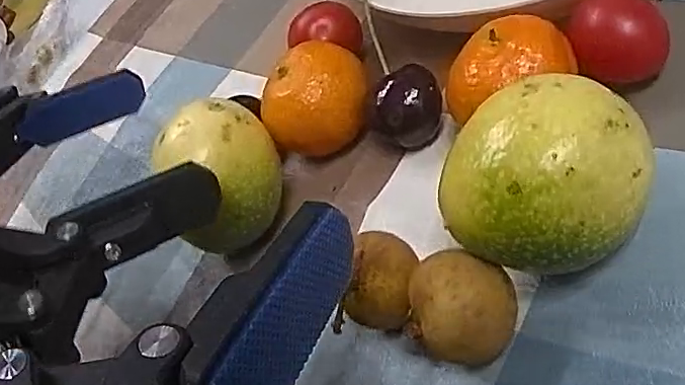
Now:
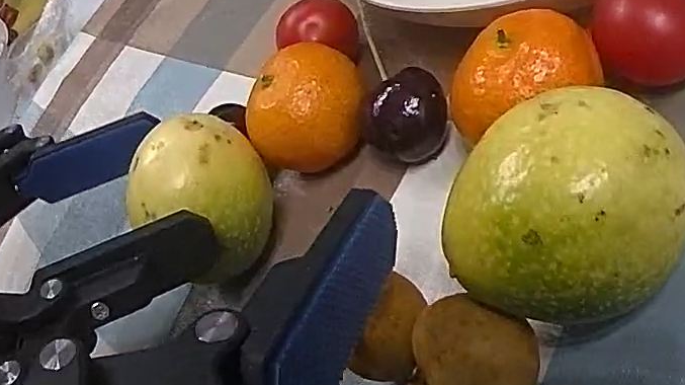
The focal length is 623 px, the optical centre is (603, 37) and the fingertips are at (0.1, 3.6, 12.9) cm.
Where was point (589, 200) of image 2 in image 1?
[561, 159]
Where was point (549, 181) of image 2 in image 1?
[530, 143]
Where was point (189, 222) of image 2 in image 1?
[195, 173]
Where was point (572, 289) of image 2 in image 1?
[545, 234]
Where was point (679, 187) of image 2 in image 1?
[636, 154]
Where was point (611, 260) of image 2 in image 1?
[578, 210]
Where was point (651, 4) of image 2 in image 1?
[621, 12]
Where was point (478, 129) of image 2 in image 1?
[470, 109]
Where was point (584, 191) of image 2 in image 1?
[557, 152]
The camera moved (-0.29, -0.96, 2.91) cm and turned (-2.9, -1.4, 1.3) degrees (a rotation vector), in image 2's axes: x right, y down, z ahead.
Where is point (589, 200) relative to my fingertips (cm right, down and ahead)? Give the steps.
Match in image 1: (561, 159)
Lens distortion: small
With the camera's turn undone = (561, 159) rotated by (2.9, 1.4, -1.3) degrees = (579, 127)
Parallax in y = 127 - 200 = -73 px
Pixels from centre = 127 - 37 = 90 px
Depth = (focal length * move down - pixels from centre * move ahead) / parallax = (623 * (-0.96) - 90 * 2.91) / (-73) = (-598.08 - 261.9) / (-73) = -859.98 / (-73) = 11.8 cm
Right of the camera = (x - centre x) * depth / focal length = (589 - 603) * 11.8 / 623 = -0.3 cm
Down from the camera = (y - centre y) * depth / focal length = (200 - 37) * 11.8 / 623 = 3.1 cm
From the fingertips = (right, down, depth) - fingertips = (-0.3, 3.1, 11.8) - (0.1, 3.6, 12.9) = (-0.4, -0.5, -1.1) cm
Between the fingers? yes
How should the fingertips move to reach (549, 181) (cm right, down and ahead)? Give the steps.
Match in image 1: (530, 143)
Lens distortion: small
With the camera's turn undone = (530, 143) rotated by (2.9, 1.4, -1.3) degrees = (548, 112)
Parallax in y = 112 - 181 = -69 px
Pixels from centre = 112 - 37 = 75 px
Depth = (focal length * move down - pixels from centre * move ahead) / parallax = (623 * (-0.96) - 75 * 2.91) / (-69) = (-598.08 - 218.25) / (-69) = -816.33 / (-69) = 11.8 cm
Right of the camera = (x - centre x) * depth / focal length = (549 - 603) * 11.8 / 623 = -1.0 cm
Down from the camera = (y - centre y) * depth / focal length = (181 - 37) * 11.8 / 623 = 2.7 cm
From the fingertips = (right, down, depth) - fingertips = (-1.0, 2.7, 11.8) - (0.1, 3.6, 12.9) = (-1.1, -0.9, -1.1) cm
Between the fingers? maybe
